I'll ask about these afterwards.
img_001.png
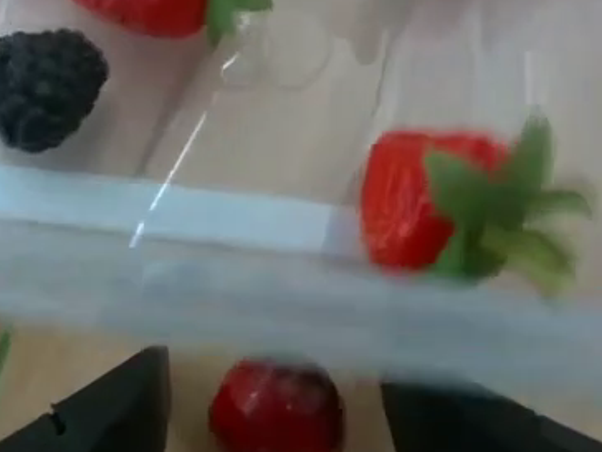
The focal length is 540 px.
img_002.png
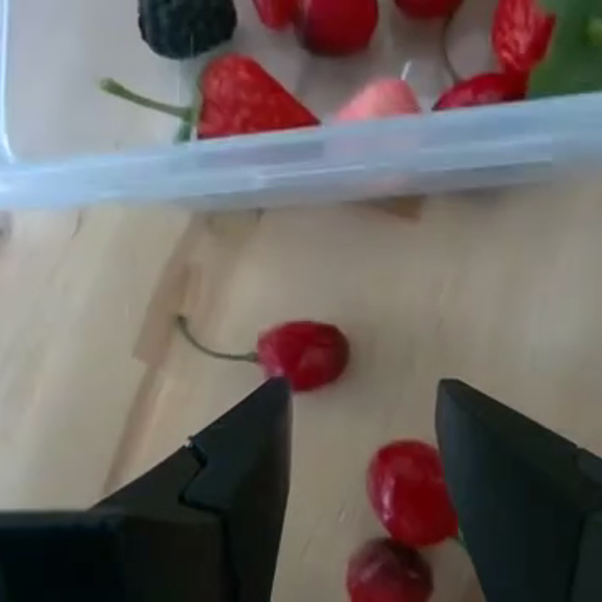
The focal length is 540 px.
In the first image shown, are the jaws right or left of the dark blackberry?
right
